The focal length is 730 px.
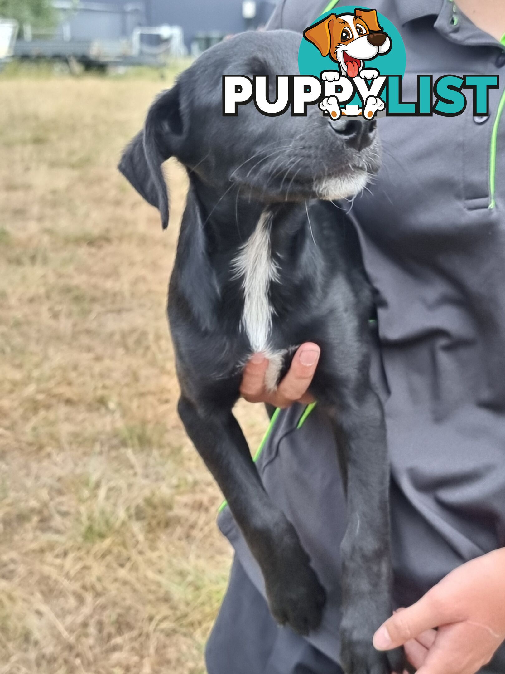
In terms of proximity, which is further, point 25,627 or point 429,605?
point 25,627

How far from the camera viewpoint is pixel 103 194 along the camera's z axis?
238 inches

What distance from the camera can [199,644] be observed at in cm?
212

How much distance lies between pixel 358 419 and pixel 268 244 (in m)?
0.40

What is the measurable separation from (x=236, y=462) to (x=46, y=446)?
5.67ft

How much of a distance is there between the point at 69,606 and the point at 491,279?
1.70 m

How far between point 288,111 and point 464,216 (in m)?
0.37

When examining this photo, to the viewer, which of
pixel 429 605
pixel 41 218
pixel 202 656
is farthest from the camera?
pixel 41 218

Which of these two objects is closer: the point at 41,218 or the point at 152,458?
the point at 152,458

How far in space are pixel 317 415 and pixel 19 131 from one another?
767 centimetres

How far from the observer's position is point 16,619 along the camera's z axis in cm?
212

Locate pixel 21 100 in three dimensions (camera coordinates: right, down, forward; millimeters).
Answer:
(-3181, -3249, 10031)

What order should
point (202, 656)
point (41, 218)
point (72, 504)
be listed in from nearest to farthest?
point (202, 656), point (72, 504), point (41, 218)

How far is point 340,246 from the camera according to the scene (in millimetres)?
1359

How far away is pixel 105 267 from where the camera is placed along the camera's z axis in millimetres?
4562

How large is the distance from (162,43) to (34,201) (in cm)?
1877

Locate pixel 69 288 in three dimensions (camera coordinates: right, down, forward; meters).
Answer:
(-1.06, -0.28, 4.21)

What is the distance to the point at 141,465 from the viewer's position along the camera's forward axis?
276 centimetres

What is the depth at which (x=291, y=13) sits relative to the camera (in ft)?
4.70

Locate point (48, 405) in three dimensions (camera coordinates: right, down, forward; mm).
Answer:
(-874, 291, 3117)

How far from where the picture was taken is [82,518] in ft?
8.04

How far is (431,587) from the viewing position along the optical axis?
43.1 inches

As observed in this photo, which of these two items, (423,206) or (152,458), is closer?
(423,206)
